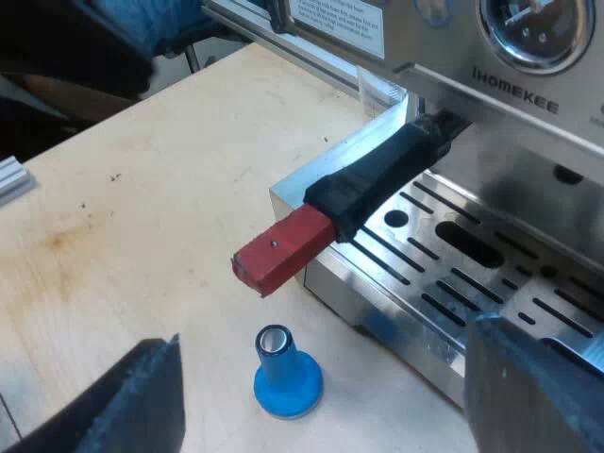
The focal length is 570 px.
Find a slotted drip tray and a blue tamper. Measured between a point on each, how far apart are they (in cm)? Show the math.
Slotted drip tray: at (453, 274), depth ≈ 41.2 cm
Blue tamper: at (283, 375), depth ≈ 39.1 cm
Offset across the image ≈ 13.8 cm
Depth offset = 41.2 - 39.1 = 2.1 cm
Total distance = sqrt(offset across the image^2 + depth offset^2) = sqrt(13.8^2 + 2.1^2) = 14.0 cm
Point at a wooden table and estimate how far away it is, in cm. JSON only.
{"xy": [142, 217], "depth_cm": 57.0}
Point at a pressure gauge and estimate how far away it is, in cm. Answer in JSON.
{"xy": [538, 28], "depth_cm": 20.8}
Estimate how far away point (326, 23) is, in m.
0.293
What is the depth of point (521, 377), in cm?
9.0
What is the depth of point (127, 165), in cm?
62.6
